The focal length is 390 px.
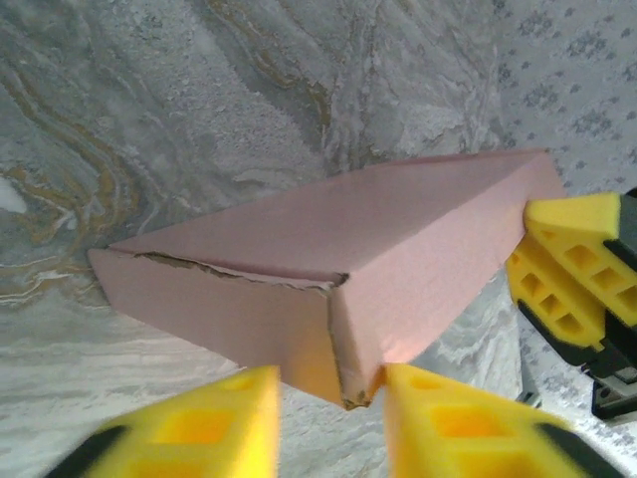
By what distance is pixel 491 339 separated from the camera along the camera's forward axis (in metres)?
0.493

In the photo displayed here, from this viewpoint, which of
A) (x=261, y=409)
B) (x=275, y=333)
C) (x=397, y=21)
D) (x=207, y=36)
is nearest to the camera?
(x=261, y=409)

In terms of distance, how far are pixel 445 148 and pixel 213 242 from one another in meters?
0.345

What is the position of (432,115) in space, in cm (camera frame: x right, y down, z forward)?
(11.3, -12.8, 40.2)

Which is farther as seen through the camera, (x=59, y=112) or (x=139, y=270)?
(x=59, y=112)

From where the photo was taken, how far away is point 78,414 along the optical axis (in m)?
0.159

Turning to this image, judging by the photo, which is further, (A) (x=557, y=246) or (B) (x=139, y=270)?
(A) (x=557, y=246)

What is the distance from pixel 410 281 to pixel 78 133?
151 mm

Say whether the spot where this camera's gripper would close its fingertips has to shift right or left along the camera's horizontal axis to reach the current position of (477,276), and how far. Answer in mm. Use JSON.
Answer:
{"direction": "right", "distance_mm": 53}

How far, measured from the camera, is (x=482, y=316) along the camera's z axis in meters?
0.474

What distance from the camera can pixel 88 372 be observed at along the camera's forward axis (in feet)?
0.534

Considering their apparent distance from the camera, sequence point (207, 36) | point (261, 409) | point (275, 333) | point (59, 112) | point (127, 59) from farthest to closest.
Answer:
point (207, 36), point (127, 59), point (59, 112), point (275, 333), point (261, 409)

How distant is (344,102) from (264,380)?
257 millimetres

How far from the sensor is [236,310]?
10.5 cm

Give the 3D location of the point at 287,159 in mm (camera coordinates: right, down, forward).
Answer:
(-23, -51, 252)

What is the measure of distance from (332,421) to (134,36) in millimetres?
259

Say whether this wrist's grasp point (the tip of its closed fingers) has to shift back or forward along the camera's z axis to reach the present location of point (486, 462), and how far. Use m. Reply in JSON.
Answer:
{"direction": "back", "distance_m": 0.035}

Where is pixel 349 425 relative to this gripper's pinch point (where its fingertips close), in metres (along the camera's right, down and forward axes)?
(0.018, 0.101, 0.192)

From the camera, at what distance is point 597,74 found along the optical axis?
0.563 metres

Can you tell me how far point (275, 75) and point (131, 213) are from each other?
128 millimetres

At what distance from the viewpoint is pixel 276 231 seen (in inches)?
5.31

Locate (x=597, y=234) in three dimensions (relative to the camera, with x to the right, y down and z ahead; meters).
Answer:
(0.111, -0.002, 0.156)

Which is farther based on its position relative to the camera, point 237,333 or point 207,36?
point 207,36

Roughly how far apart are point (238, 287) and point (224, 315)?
0.015 metres

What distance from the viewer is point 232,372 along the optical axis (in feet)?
0.702

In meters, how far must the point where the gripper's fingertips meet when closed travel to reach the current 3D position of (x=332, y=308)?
0.023

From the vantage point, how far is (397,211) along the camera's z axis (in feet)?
0.452
